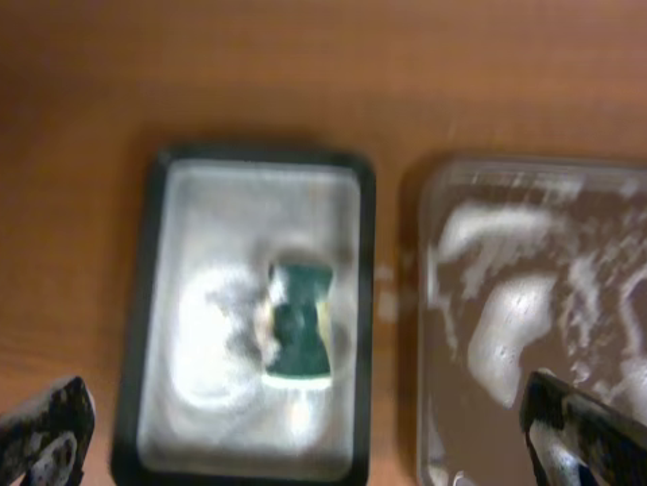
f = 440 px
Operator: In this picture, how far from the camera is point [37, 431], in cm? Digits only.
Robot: 7.5
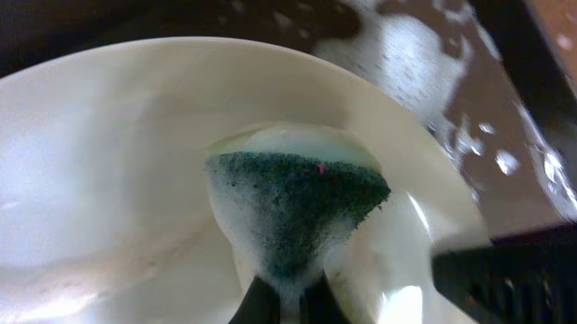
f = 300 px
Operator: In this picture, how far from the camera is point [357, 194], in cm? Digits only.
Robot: 7.9
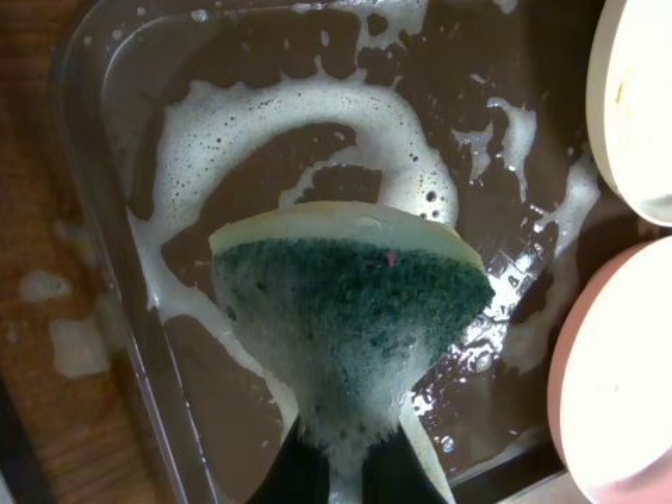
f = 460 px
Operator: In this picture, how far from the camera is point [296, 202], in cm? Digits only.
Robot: 20.2
